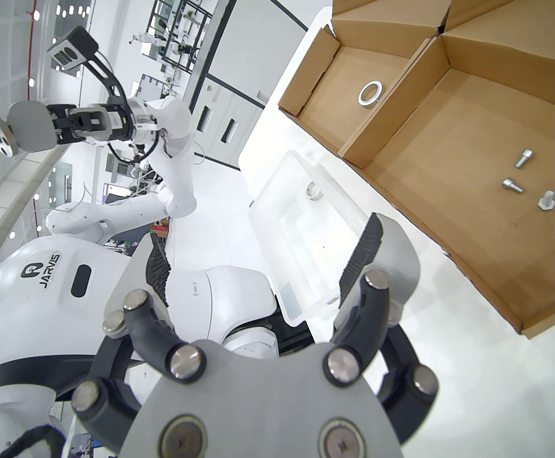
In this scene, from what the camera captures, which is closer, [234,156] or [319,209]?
[319,209]

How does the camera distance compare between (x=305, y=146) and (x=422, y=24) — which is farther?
(x=305, y=146)

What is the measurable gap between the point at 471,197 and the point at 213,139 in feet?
3.275

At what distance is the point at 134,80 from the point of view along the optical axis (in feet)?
15.242

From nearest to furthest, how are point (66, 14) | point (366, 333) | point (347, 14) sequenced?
point (366, 333)
point (347, 14)
point (66, 14)

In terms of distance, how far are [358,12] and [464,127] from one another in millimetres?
365

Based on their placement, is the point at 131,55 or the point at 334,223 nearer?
the point at 334,223

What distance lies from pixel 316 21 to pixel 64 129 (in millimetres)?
734

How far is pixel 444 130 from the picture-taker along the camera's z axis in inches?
11.33

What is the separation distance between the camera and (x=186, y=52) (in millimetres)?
3314

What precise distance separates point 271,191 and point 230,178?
2.673 m

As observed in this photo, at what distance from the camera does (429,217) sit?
0.284 metres

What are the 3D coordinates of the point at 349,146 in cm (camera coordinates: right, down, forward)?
(14.3, -12.7, 34.7)

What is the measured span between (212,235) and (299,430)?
3.382 meters

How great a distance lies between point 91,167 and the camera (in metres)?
5.285

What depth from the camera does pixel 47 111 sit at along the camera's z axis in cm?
23.9

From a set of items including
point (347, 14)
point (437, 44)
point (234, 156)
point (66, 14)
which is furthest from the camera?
point (66, 14)

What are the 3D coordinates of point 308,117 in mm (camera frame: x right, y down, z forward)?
(118, -284, 560)

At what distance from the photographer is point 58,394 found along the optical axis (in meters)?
0.320

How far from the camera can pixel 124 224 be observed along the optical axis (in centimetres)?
59.8

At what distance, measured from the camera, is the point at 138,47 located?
13.886 feet

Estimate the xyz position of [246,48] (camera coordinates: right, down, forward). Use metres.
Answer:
(-0.072, -0.709, 0.823)

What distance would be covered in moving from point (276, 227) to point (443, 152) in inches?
14.81
